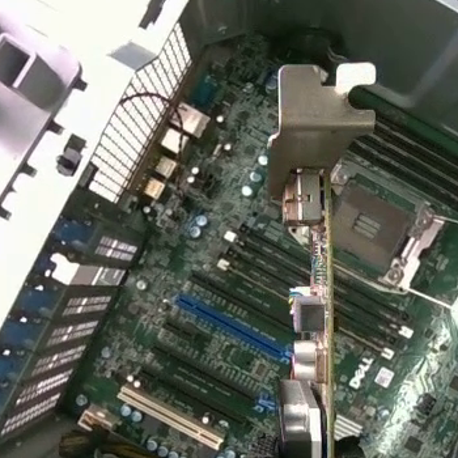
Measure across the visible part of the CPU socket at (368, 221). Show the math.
True span ~ 4.9 cm
Opposite edges: (351, 254), (381, 197)
Apparent span = sqrt((381 - 351)**2 + (254 - 197)**2) = 64 px
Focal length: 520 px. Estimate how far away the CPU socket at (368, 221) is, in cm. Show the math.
Depth = focal length * true span / apparent span = 520 * 4.9 / 64 = 39.8 cm
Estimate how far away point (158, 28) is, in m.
0.256
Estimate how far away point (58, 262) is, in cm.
28.3
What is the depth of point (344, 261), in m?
0.393
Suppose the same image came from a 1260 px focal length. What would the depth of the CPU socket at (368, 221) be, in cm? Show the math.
Depth = focal length * true span / apparent span = 1260 * 4.9 / 64 = 96.5 cm
